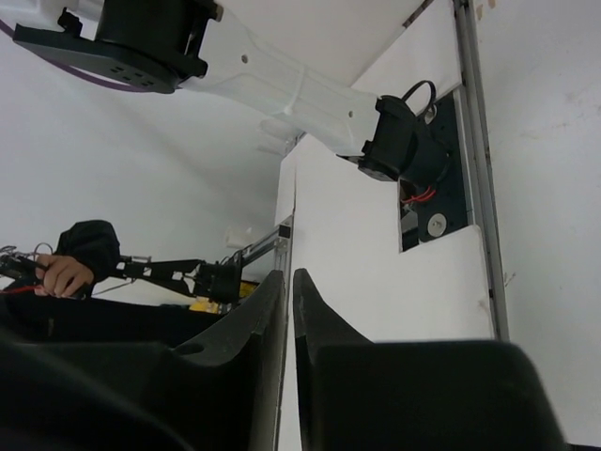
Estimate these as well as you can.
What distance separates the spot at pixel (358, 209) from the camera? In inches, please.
25.4 inches
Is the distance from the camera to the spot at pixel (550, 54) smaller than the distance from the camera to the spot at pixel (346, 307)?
yep
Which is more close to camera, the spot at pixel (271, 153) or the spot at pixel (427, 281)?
the spot at pixel (427, 281)
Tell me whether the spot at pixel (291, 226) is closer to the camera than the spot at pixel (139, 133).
yep
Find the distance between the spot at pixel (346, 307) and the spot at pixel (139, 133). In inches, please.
31.9 inches
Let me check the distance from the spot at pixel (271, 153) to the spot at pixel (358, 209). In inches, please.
20.5 inches
